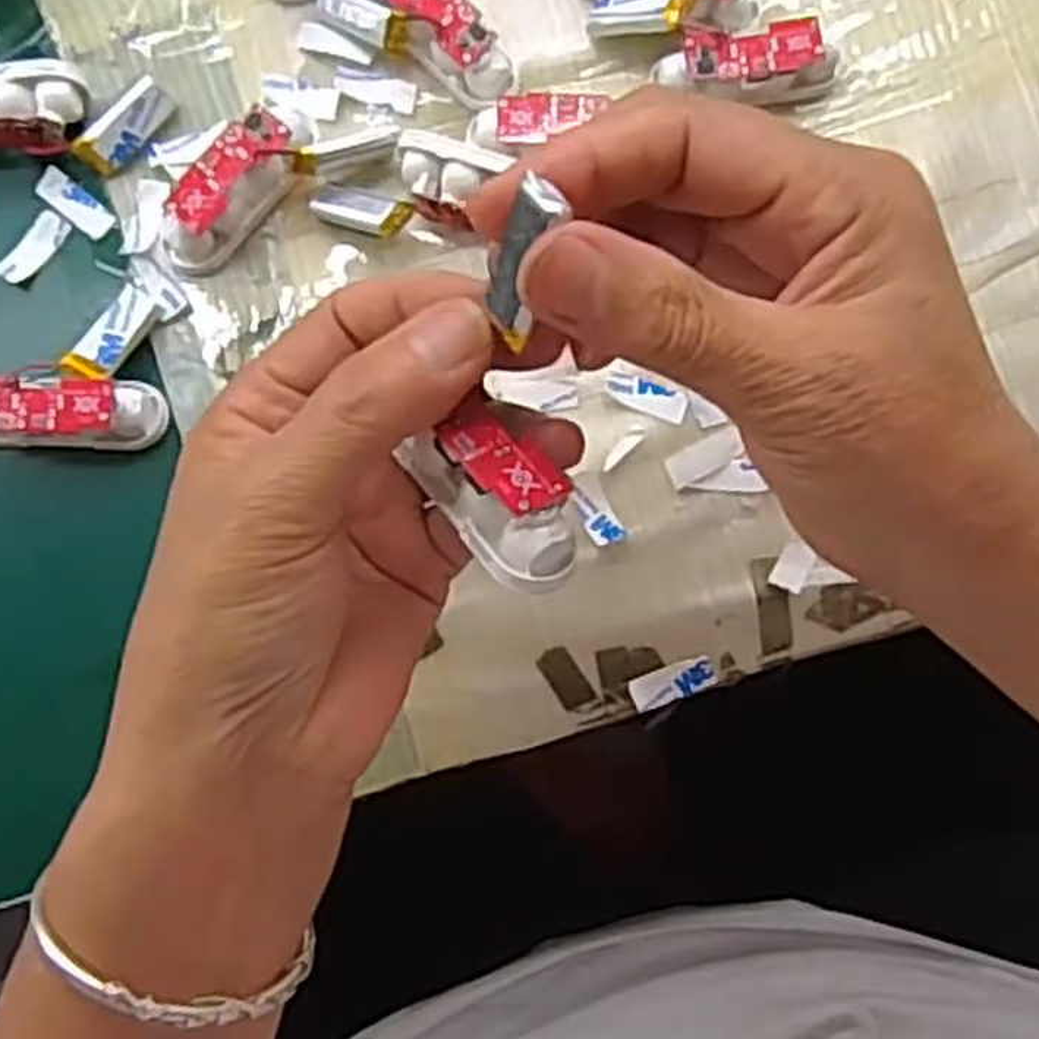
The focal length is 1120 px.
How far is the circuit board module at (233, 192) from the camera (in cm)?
35.1
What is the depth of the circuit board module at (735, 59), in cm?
36.1
